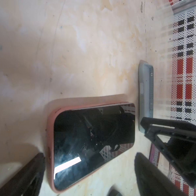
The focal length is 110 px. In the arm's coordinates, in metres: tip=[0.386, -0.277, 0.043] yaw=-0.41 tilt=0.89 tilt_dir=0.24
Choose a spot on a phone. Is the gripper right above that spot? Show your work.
Phone: pixel (92, 139)
Spot straight below the gripper: (73, 152)
Gap right in the picture: about 0.026 m
Gap up in the picture: about 0.006 m
Picture right, in the arm's axes = (cos(yaw), sin(yaw)) = (cos(-0.41), sin(-0.41)) = (0.917, -0.399)
Picture up, in the arm's axes = (-sin(yaw), cos(yaw)) = (0.399, 0.917)
Move = gap right * picture right + gap up * picture up = 0.026 * (0.917, -0.399) + 0.006 * (0.399, 0.917) = (0.026, -0.005) m
Target = tip + move = (0.386, -0.277) + (0.026, -0.005) = (0.412, -0.282) m
Length of the move = sqrt(0.026^2 + (-0.005)^2) = 0.026 m
Lined up (within 0.02 m)? 0.026 >= 0.02, so no
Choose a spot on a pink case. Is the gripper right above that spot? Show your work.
Pink case: pixel (50, 135)
Spot straight below the gripper: (73, 152)
Gap right in the picture: about -0.022 m
Gap up in the picture: about 0.019 m
Picture right, in the arm's axes = (cos(yaw), sin(yaw)) = (cos(-0.41), sin(-0.41)) = (0.917, -0.399)
Picture up, in the arm's axes = (-sin(yaw), cos(yaw)) = (0.399, 0.917)
Move = gap right * picture right + gap up * picture up = -0.022 * (0.917, -0.399) + 0.019 * (0.399, 0.917) = (-0.013, 0.026) m
Target = tip + move = (0.386, -0.277) + (-0.013, 0.026) = (0.373, -0.251) m
Length of the move = sqrt((-0.013)^2 + 0.026^2) = 0.029 m
Lined up (within 0.02 m)? 0.029 >= 0.02, so no
